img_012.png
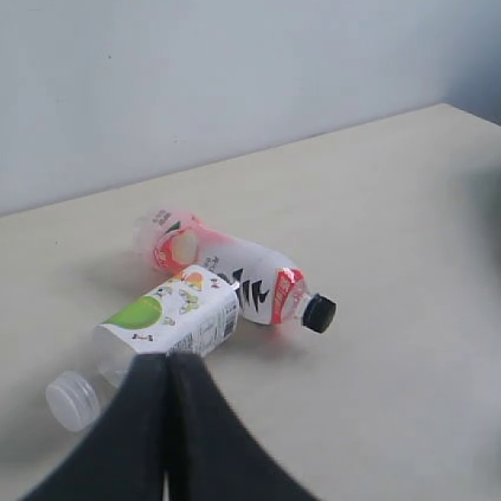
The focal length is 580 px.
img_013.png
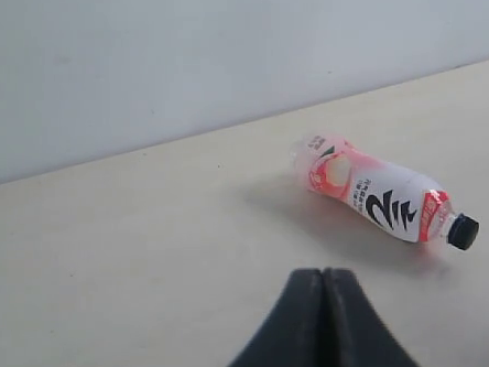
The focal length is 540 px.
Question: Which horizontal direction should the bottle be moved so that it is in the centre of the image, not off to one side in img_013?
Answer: left

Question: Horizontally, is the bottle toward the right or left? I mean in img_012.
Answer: left

